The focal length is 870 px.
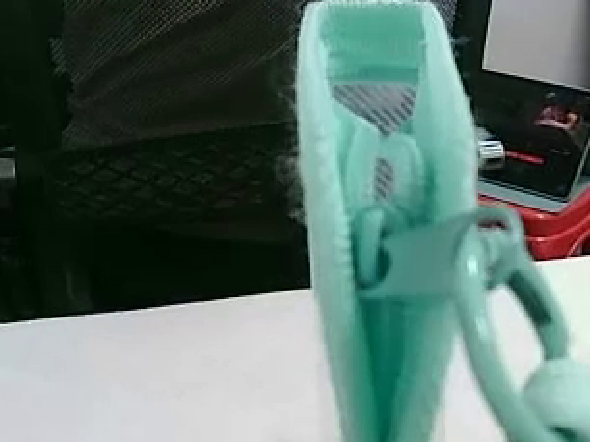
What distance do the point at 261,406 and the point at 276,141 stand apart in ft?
1.63

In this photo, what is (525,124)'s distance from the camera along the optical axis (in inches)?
57.21

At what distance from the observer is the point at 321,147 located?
119 millimetres

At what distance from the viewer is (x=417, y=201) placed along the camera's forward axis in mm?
114

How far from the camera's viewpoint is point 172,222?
903mm

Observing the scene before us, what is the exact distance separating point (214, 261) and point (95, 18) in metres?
0.26

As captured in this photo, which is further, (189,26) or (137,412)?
(189,26)

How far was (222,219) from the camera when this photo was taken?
0.92m

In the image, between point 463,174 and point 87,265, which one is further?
point 87,265

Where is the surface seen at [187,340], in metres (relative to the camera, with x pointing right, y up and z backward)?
(-0.056, -0.064, -0.470)

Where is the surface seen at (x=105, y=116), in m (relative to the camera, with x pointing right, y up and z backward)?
(-0.194, 0.106, -0.956)

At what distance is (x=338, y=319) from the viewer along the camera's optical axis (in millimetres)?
114

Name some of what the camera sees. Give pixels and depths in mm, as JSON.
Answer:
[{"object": "black chair", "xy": [187, 70], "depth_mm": 925}]

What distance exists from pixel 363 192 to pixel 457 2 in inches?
30.72

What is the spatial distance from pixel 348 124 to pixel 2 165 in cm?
78.3

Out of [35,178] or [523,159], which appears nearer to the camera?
[35,178]

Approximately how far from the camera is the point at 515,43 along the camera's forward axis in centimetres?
255.6

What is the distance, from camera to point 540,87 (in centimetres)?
146.1
